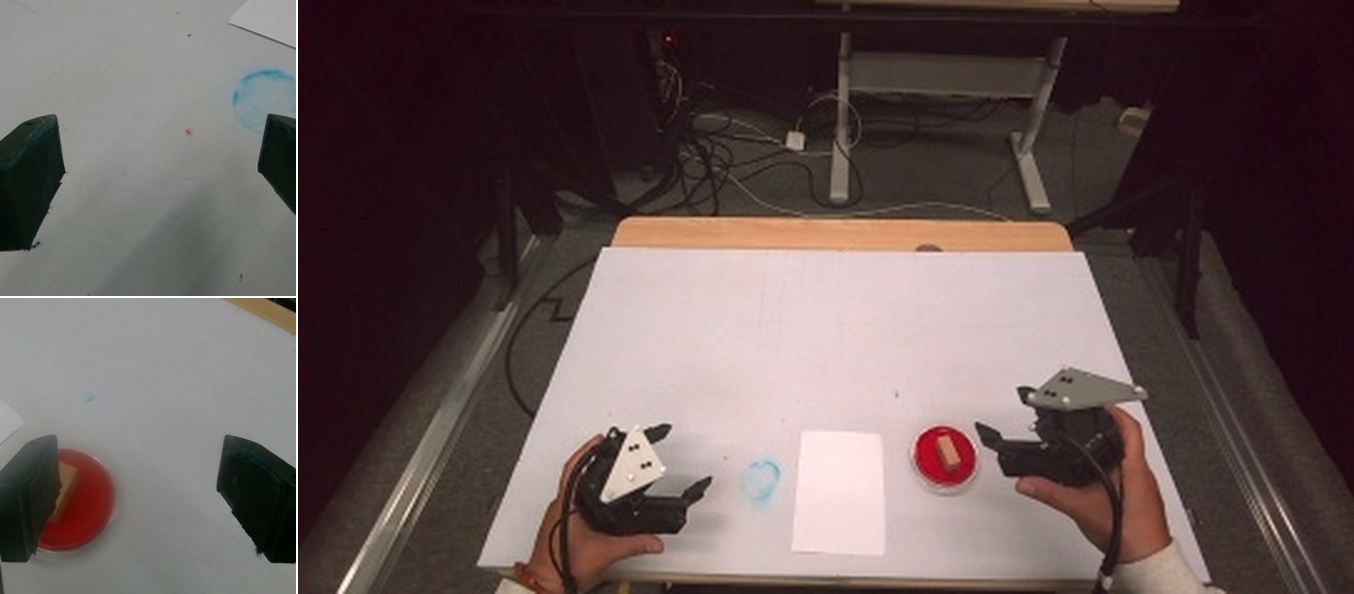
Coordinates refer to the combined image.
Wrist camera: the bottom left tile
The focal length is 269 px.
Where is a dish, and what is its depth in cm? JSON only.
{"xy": [88, 501], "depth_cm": 19.4}
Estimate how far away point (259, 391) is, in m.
0.294
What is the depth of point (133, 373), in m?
0.284
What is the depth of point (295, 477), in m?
0.070
